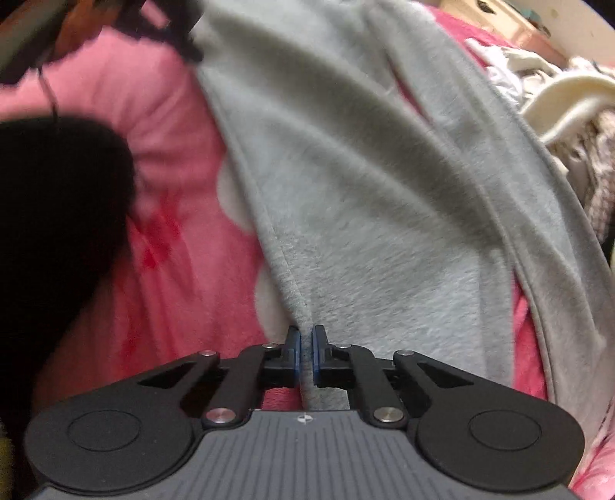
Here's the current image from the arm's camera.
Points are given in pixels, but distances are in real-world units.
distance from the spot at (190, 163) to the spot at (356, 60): 8.1 in.
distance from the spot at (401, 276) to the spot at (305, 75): 6.4 in.
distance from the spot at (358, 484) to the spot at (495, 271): 8.0 in.
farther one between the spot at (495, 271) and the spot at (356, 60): The spot at (356, 60).
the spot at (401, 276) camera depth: 6.6 in.
